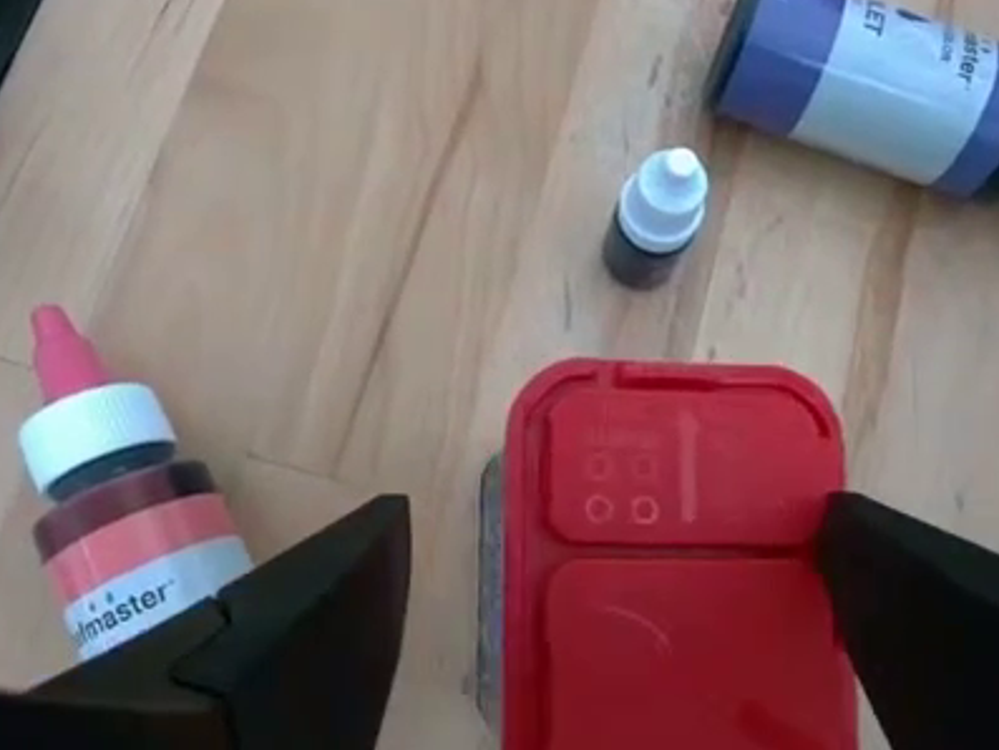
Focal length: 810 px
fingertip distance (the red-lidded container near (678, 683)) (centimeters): 2.2
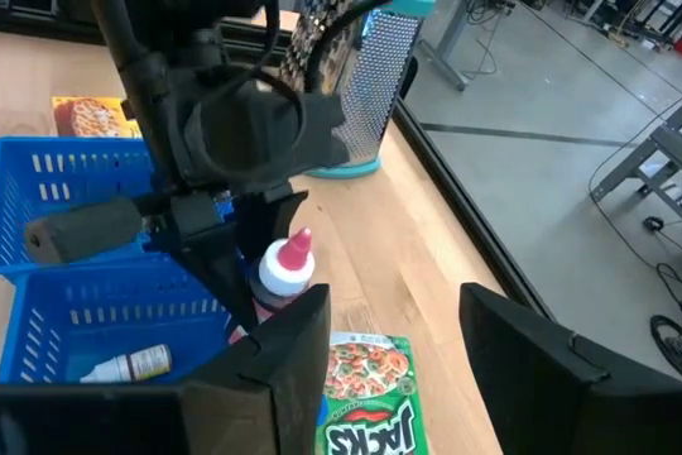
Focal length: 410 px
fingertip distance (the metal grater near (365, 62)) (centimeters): 31.3
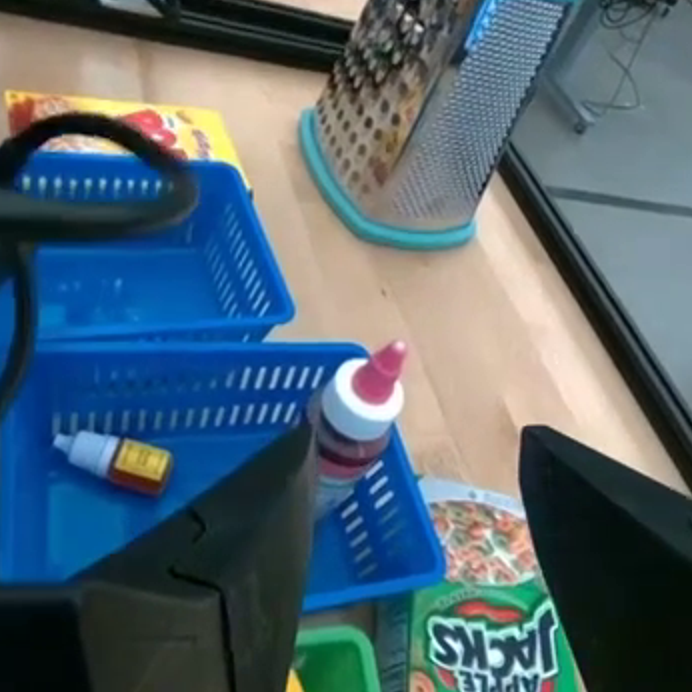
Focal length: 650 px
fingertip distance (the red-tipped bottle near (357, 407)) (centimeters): 11.4
